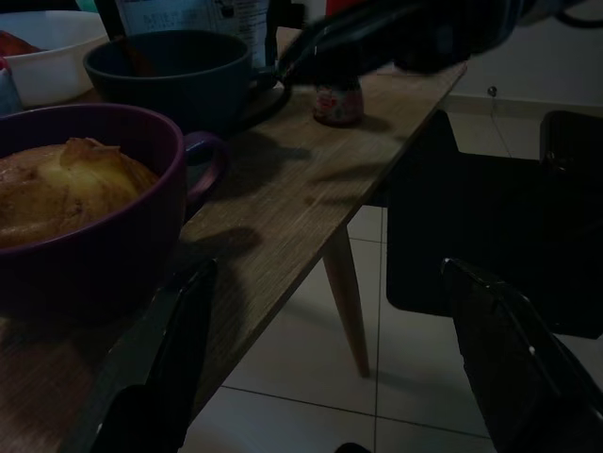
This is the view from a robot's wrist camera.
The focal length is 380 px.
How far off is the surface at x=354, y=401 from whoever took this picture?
around 877 millimeters

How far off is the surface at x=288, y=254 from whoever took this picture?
around 195 millimeters

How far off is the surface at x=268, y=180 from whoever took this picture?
around 245 millimeters

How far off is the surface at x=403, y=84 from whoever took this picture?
around 370 millimeters

